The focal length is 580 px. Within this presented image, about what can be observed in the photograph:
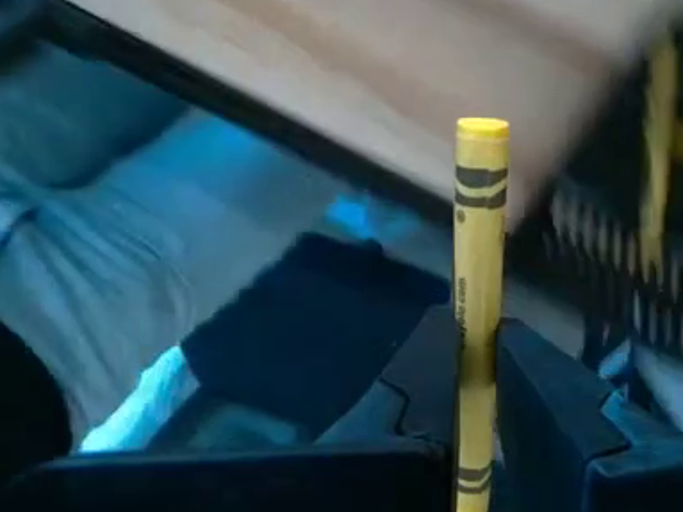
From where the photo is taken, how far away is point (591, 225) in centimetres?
22.2

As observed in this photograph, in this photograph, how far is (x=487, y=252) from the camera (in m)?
0.094

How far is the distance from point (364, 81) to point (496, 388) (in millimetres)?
176

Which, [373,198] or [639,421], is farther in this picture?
[373,198]

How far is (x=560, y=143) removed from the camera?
22.2cm

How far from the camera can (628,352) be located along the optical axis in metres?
0.221

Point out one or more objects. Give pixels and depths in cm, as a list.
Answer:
- yellow crayon (475,304): 9.8 cm

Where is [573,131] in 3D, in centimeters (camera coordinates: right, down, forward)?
(9.1, -4.9, 21.6)

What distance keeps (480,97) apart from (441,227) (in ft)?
0.246

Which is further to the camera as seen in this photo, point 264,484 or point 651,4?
point 651,4

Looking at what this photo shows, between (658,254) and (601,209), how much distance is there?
30 millimetres

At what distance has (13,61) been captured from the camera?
0.265 m

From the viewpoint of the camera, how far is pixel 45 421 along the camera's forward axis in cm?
40.5

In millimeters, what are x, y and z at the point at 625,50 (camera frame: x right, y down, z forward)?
(98, -71, 186)

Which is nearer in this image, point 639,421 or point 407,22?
point 639,421

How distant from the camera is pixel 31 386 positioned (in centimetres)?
40.2

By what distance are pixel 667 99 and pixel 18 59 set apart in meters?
0.263

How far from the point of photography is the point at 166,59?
0.276m
